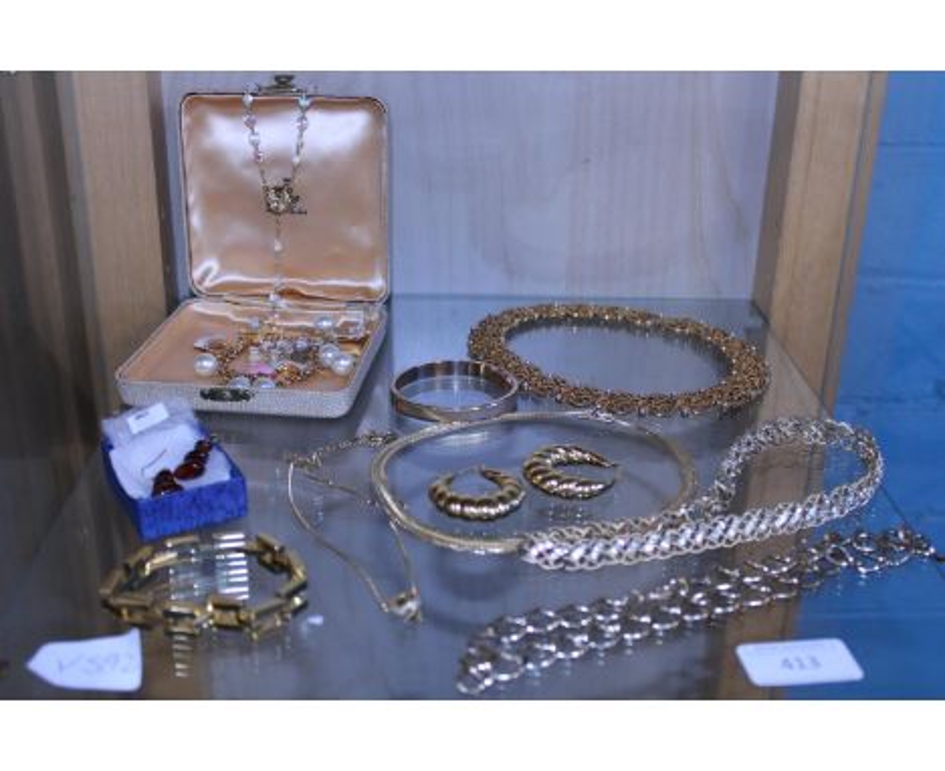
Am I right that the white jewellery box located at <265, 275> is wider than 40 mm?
Yes.
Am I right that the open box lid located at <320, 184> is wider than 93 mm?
Yes.
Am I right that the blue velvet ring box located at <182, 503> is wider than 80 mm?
No.
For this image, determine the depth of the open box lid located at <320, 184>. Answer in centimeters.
About 79.8 cm from the camera.
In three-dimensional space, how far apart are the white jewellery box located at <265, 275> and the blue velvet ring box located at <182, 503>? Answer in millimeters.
roughly 198 mm
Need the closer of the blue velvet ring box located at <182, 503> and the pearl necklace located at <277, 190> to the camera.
The blue velvet ring box sits closer.
